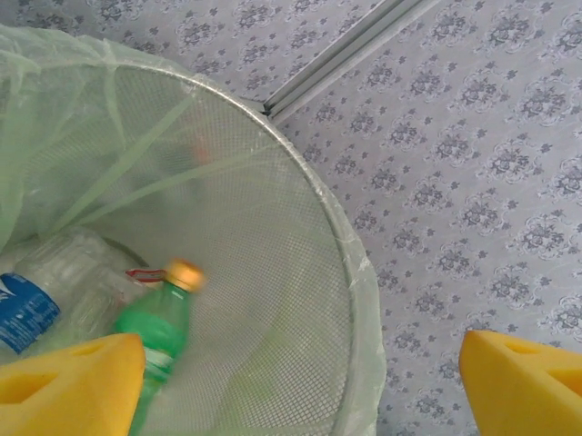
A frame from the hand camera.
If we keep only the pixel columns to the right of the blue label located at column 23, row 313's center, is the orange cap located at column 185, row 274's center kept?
yes
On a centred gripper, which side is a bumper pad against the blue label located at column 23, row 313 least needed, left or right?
right
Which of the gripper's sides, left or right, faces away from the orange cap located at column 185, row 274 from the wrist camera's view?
right
